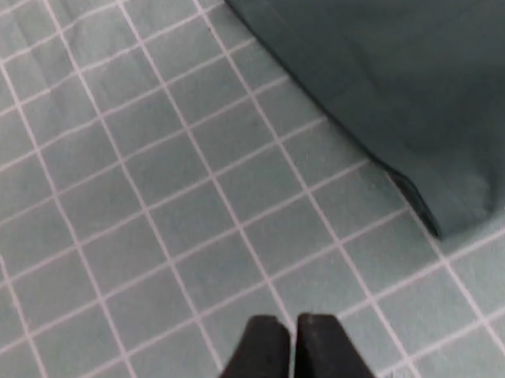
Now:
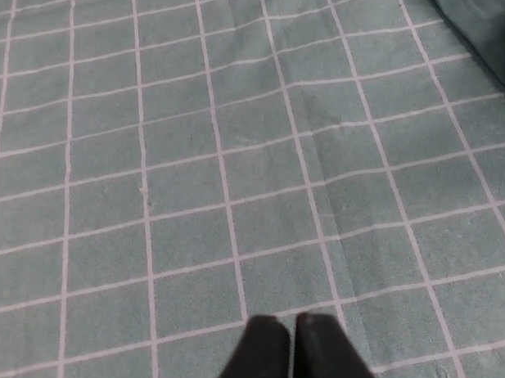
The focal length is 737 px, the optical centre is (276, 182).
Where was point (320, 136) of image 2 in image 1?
[169, 205]
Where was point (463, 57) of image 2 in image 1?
[282, 81]
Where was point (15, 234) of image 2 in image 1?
out of view
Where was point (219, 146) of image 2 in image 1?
[75, 237]
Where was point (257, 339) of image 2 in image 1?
on the gripper
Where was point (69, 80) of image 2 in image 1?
out of view
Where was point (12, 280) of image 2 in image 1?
out of view
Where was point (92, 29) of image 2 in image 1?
out of view
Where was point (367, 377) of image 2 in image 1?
on the gripper
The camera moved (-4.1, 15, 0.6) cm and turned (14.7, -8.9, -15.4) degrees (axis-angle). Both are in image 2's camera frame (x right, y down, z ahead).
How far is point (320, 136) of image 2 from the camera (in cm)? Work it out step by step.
Same point in image 1: (169, 205)
Lens distortion: small
Without the rotation = (169, 205) rotated by (-14.7, 8.9, 15.4) degrees = (253, 382)
Disparity in y = 382 − 136 = 246 px
Pixels from centre = 382 − 182 = 200 px
Depth = (focal length × move down − pixels from centre × move ahead) / disparity = (737 × 15 − 200 × 0.6) / 246 = (11055 − 120) / 246 = 10935 / 246 = 44.5 cm
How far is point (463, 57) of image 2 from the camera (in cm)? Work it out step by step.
Same point in image 1: (282, 81)
Lens distortion: small
Without the rotation = (282, 81) rotated by (-14.7, 8.9, 15.4) degrees = (398, 290)
Disparity in y = 290 − 57 = 233 px
Pixels from centre = 290 − 182 = 108 px
Depth = (focal length × move down − pixels from centre × move ahead) / disparity = (737 × 15 − 108 × 0.6) / 233 = (11055 − 64.8) / 233 = 10990.2 / 233 = 47.2 cm
